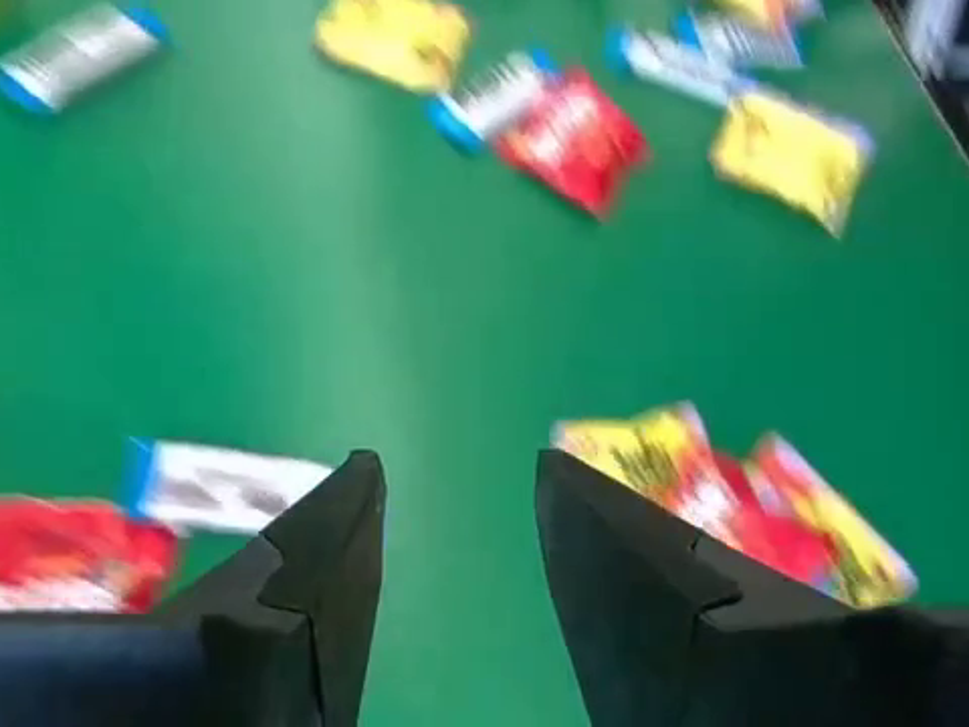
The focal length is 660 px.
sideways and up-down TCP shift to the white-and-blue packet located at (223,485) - 8.5 centimeters to the left and 7.8 centimeters down.
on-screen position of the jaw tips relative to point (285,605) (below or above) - Above.
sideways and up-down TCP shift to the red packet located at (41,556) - 14.7 centimeters to the left and 9.3 centimeters down.
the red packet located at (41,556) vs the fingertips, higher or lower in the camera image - Lower.
